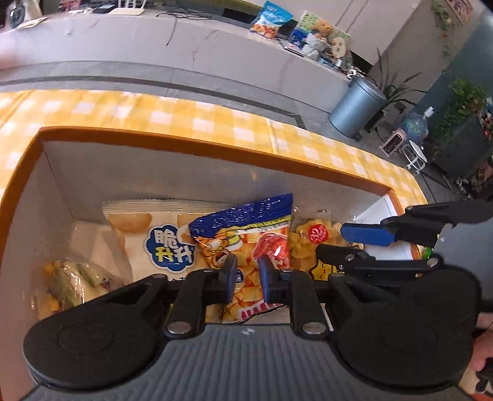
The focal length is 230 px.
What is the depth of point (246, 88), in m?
1.276
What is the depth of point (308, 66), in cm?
122.1
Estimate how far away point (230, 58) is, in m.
1.140
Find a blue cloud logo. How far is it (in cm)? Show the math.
Location: (160, 244)
Endpoints: (147, 238), (194, 258)
Apparent size = √((194 − 147)² + (258 − 238)²) = 51 px
Real size ≈ 3.6 cm
Distance from the camera = focal length × real size / apparent size = 230 × 3.6 / 51 = 16.2 cm
